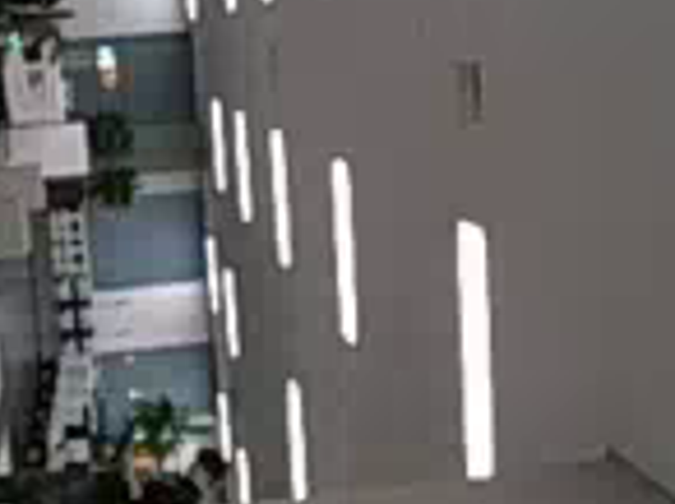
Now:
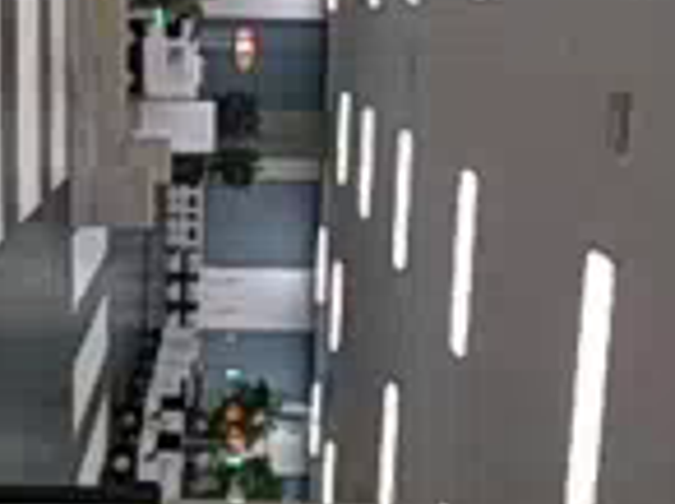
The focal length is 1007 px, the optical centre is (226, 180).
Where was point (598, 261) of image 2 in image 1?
[468, 230]
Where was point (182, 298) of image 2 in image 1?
[76, 325]
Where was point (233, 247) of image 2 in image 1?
[121, 268]
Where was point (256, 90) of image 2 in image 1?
[126, 107]
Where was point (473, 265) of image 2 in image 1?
[354, 252]
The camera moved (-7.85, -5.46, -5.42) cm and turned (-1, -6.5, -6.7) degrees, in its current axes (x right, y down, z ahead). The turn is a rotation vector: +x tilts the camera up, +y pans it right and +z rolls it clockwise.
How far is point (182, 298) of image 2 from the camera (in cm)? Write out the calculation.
Match in image 1: (76, 325)
Lens distortion: small
Without the rotation = (76, 325) rotated by (1, 6.5, 6.7) degrees = (177, 294)
Parallax in x = 177 - 182 = -5 px, too small to triangulate
Depth: about 1268.7 cm
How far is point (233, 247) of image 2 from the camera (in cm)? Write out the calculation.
Match in image 1: (121, 268)
Lens distortion: small
Without the rotation = (121, 268) rotated by (1, 6.5, 6.7) degrees = (227, 244)
Parallax in x = 227 - 233 = -6 px, too small to triangulate
Depth: about 1231.4 cm
